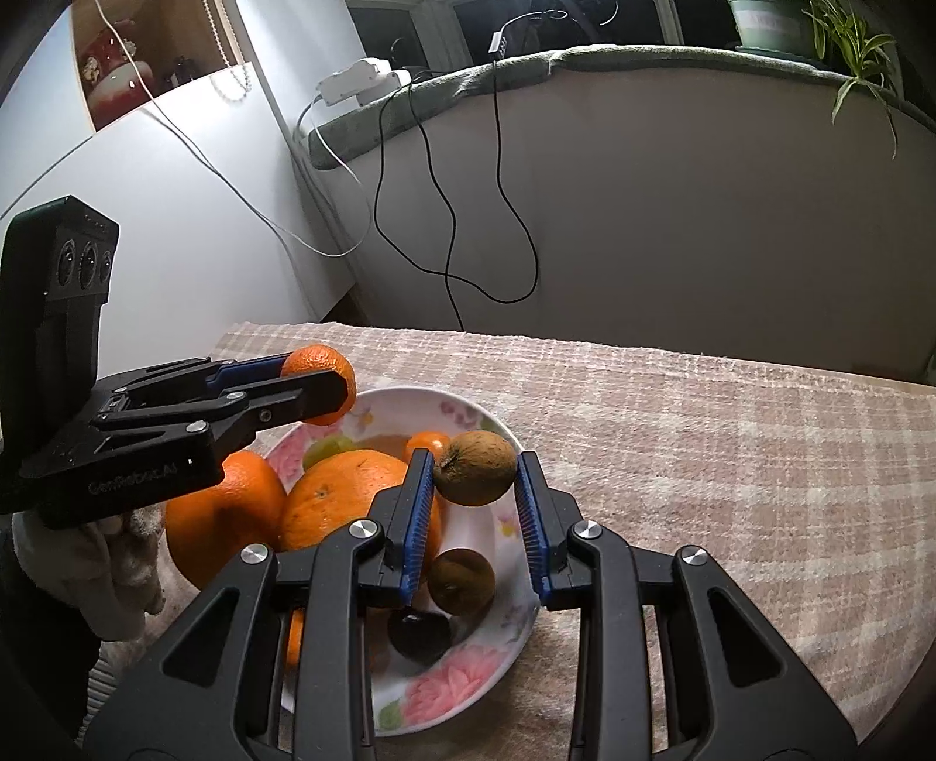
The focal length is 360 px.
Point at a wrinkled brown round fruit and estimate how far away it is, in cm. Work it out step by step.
Position in the image: (477, 469)
Opposite edges: (434, 466), (516, 470)
Apparent size = sqrt((516 - 434)^2 + (470 - 466)^2) = 82 px
Actual size ≈ 2.6 cm
Depth = focal length * actual size / apparent size = 360 * 2.6 / 82 = 11.4 cm
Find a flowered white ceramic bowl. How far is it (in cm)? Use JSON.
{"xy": [468, 410], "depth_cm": 17.6}
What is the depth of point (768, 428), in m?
0.144
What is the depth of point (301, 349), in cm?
15.3
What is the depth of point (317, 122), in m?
0.494
